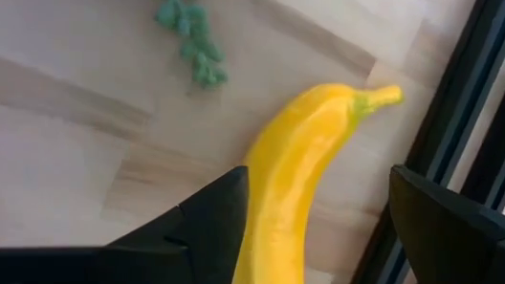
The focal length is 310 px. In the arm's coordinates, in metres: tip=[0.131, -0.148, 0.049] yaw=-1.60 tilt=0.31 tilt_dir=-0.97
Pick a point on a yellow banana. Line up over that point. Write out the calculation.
Yellow banana: pixel (301, 140)
Where the gripper would land: (291, 149)
Offset right in the picture ≈ 0.006 m
Offset up in the picture ≈ 0.005 m
Picture right, in the arm's axes = (cos(yaw), sin(yaw)) = (cos(-1.60), sin(-1.60)) = (-0.029, -1.000)
Picture up, in the arm's axes = (-sin(yaw), cos(yaw)) = (1.000, -0.029)
Move = offset right * picture right + offset up * picture up = 0.006 * (-0.029, -1.000) + 0.005 * (1.000, -0.029) = (0.005, -0.006) m
Target = tip + move = (0.131, -0.148) + (0.005, -0.006) = (0.136, -0.154) m
Distance to move = sqrt(0.005^2 + (-0.006)^2) = 0.008 m
Already lined up (within 0.02 m)? 0.008 < 0.02, so yes
